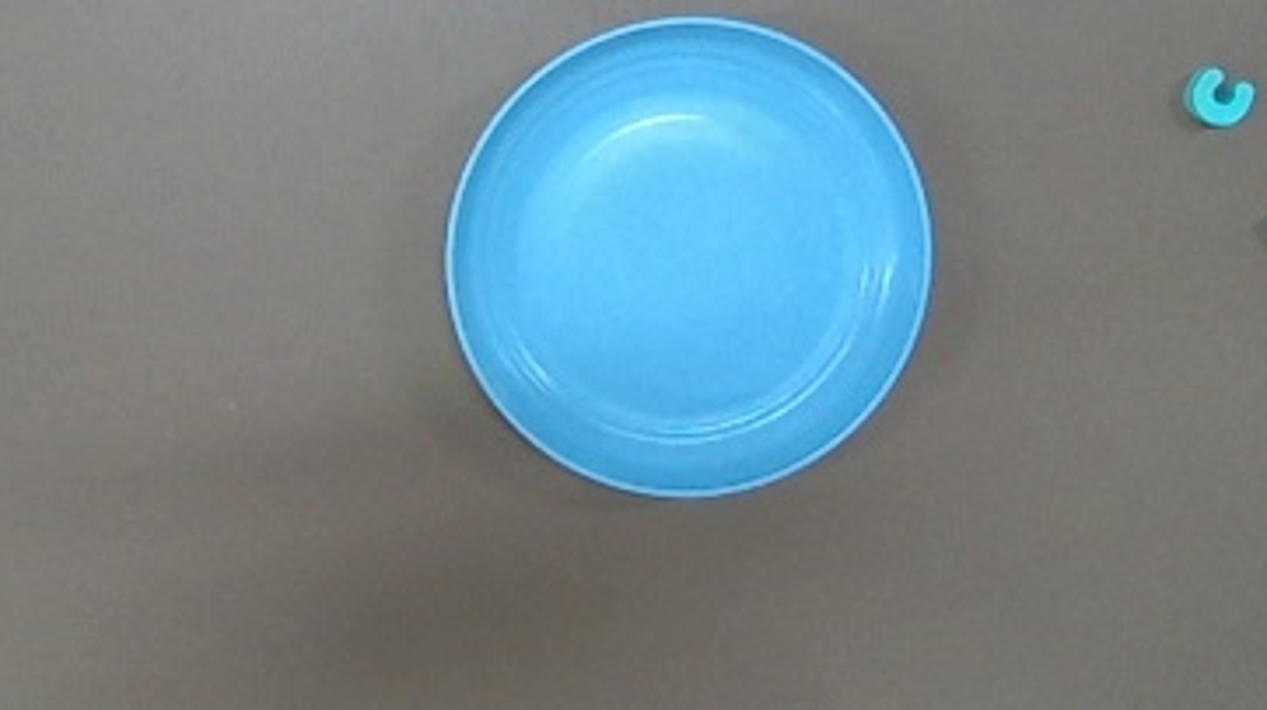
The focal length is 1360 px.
- Does a 80 mm opening suffice to grasp the blue plate seen at (691, 208) across its width?
- no
- Compute the depth of the blue plate seen at (691, 208) in camera coordinates. (in mm)
- 569 mm
